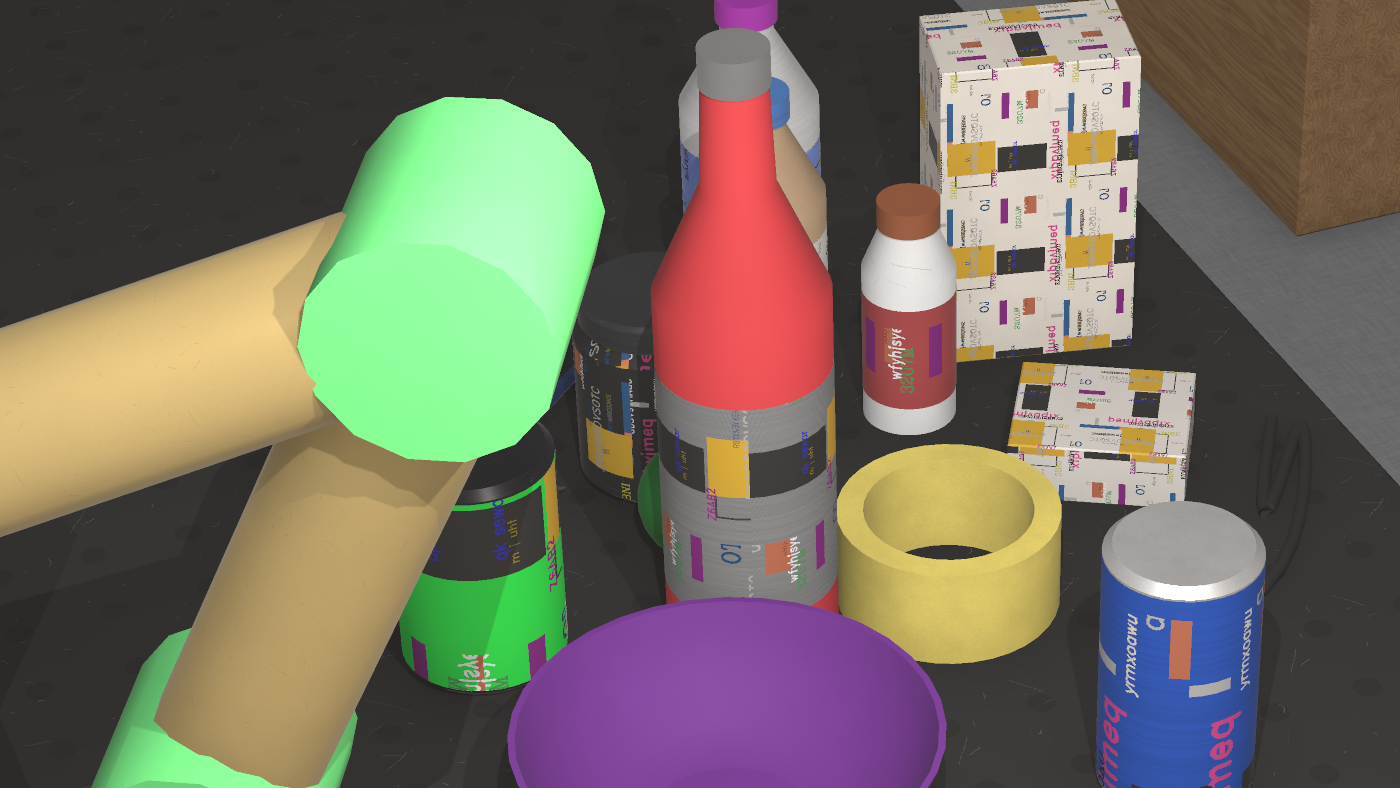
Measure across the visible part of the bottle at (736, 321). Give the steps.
True size ≈ 7.5 cm
Edges: (652, 323), (832, 319)
Size in pixels = √((832 - 652)² + (323 - 319)²) = 180 px
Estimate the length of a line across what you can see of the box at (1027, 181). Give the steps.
True size ≈ 10.5 cm
Edges: (920, 181), (1136, 181)
Size in pixels = 1136 - 920 = 216 px
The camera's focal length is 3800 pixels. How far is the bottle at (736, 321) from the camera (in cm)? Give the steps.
Depth = focal length × true size / size in pixels = 3800 × 7.5 / 180 = 158.3 cm
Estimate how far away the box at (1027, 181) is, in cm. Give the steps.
Depth = focal length × true size / size in pixels = 3800 × 10.5 / 216 = 184.7 cm
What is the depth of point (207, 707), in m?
1.30
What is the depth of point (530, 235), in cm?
118.7
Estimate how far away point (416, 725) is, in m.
1.65
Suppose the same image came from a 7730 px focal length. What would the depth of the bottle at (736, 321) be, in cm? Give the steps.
Depth = focal length × true size / size in pixels = 7730 × 7.5 / 180 = 322.1 cm
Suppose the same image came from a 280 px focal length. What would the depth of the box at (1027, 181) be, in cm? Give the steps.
Depth = focal length × true size / size in pixels = 280 × 10.5 / 216 = 13.6 cm
